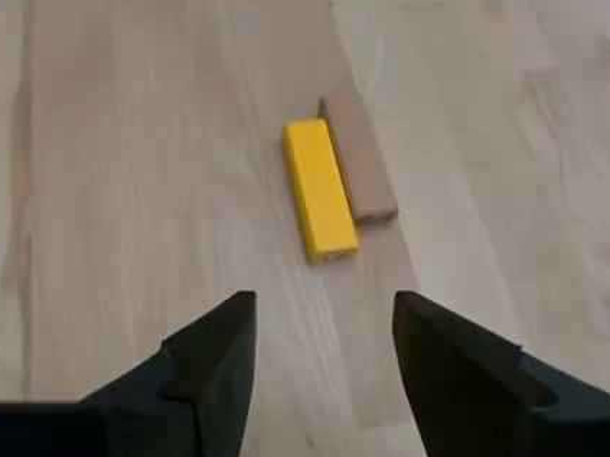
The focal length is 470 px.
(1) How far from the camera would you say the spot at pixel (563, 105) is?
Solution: about 0.296 m
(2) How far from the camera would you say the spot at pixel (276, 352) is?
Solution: about 0.218 m
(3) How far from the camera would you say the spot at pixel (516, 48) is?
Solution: about 0.311 m
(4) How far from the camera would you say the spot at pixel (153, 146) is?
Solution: about 0.252 m
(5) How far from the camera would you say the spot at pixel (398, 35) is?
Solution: about 0.304 m
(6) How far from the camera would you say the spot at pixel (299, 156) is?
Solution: about 0.243 m
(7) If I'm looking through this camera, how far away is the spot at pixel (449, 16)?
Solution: about 0.316 m
